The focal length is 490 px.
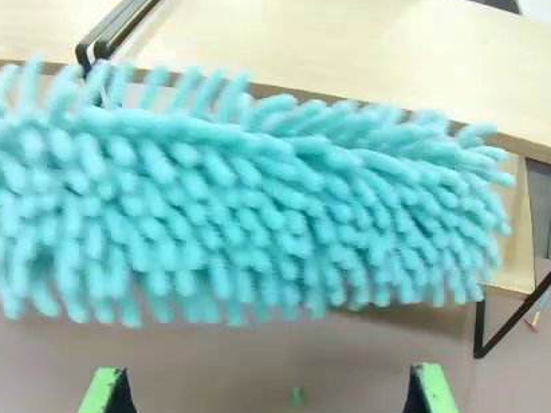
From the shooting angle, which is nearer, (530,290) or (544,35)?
(544,35)

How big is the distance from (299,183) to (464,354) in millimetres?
478

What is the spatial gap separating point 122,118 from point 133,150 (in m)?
0.013

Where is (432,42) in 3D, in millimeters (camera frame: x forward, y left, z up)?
(362, -126, 133)

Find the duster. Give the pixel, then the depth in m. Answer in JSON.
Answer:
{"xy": [221, 217], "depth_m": 0.170}

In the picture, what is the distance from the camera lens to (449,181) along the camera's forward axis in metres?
0.182

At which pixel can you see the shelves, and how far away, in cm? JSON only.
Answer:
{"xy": [369, 36], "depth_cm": 36.2}

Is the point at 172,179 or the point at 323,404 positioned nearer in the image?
the point at 172,179

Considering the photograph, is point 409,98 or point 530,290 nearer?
point 409,98

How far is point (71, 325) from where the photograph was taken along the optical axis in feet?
1.878

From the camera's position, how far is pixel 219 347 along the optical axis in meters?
0.559

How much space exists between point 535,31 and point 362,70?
19.9cm

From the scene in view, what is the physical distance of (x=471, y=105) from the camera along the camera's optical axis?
316 mm

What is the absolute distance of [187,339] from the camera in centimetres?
56.5

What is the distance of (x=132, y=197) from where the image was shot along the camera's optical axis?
0.168 meters

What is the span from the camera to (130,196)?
0.169 meters

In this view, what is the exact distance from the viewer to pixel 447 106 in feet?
1.031

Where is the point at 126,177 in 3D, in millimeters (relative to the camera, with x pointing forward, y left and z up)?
(167, 53, 11)

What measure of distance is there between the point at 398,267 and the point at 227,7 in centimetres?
29.3
